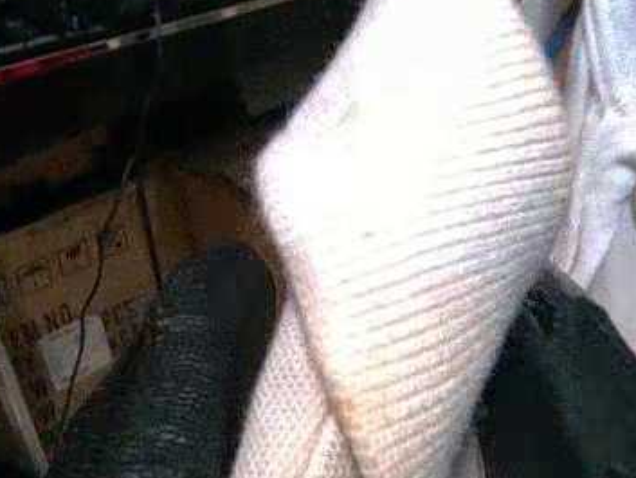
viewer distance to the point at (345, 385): 6.2 cm
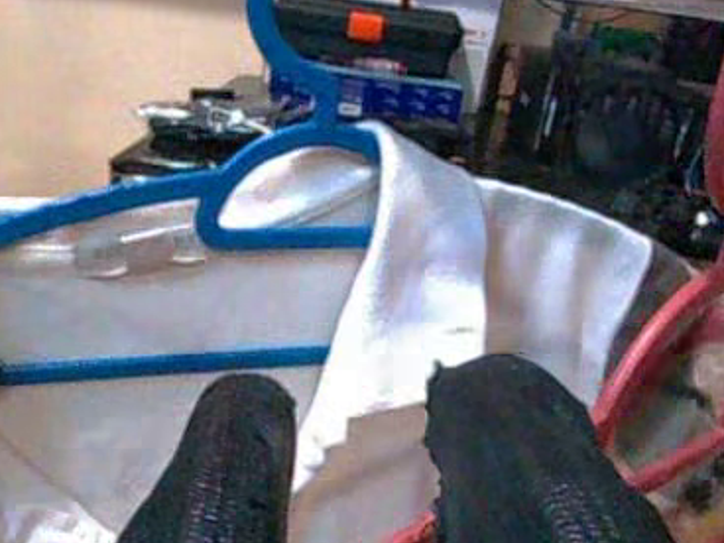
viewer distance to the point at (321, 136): 27.0 cm
